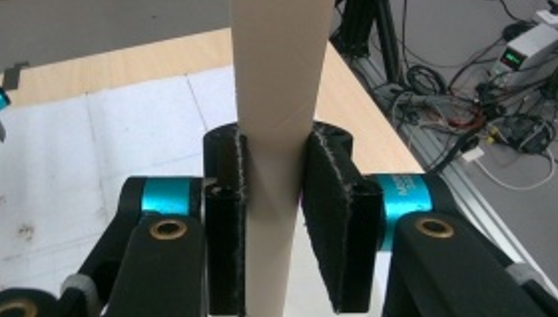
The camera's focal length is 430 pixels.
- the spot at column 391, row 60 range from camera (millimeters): 1467
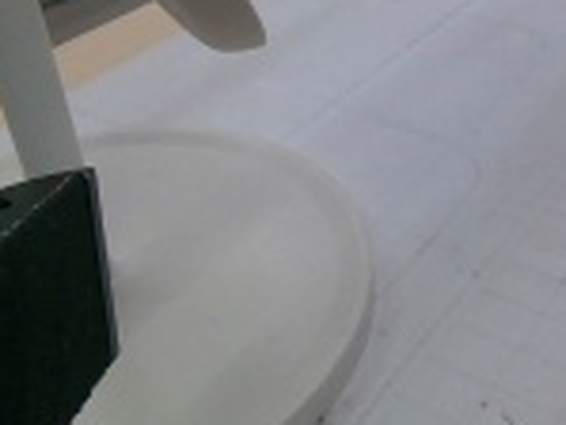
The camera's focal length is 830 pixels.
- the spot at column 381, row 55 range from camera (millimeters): 470
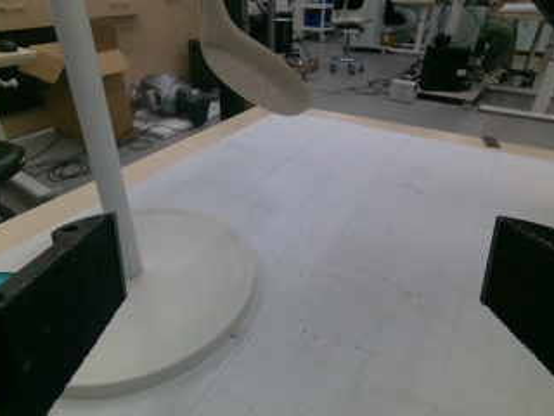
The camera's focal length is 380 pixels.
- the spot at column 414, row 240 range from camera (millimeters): 379
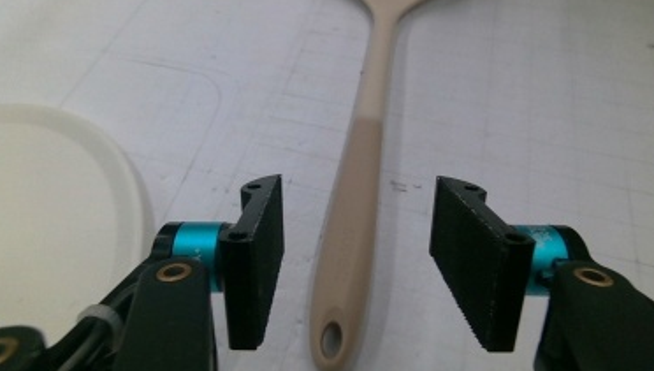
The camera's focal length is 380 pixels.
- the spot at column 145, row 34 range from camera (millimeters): 266
